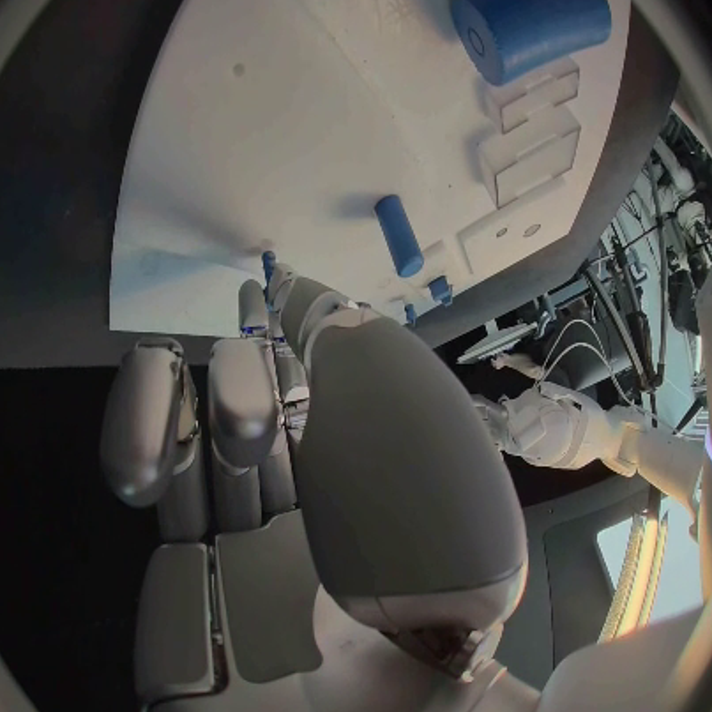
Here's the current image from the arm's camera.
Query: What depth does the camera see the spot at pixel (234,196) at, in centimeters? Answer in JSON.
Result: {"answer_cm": 10.2}
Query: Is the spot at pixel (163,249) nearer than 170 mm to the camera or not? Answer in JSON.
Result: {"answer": true}
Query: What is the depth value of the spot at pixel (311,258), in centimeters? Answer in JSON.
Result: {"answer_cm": 17.3}
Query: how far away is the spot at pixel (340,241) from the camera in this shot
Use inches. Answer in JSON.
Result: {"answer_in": 6.5}
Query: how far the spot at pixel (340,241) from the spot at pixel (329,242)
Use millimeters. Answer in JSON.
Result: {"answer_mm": 8}
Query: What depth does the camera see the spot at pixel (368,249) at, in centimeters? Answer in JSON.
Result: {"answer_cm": 18.7}
